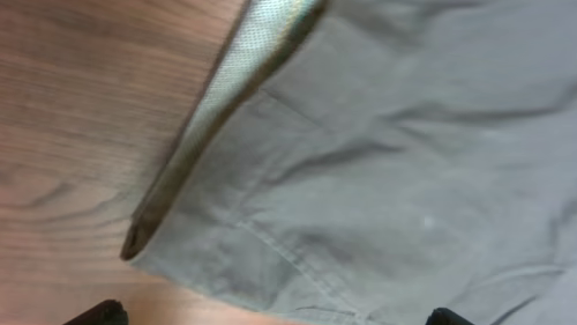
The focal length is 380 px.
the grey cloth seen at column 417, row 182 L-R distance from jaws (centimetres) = 9 to the right
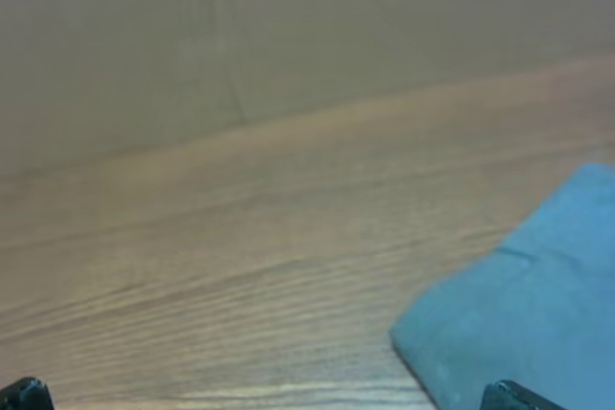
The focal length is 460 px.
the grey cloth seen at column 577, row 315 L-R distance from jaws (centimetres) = 21 to the right
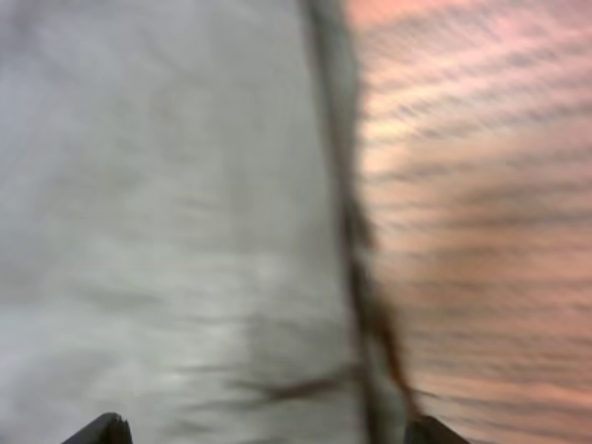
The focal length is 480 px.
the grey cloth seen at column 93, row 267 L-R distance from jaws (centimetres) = 7 to the left
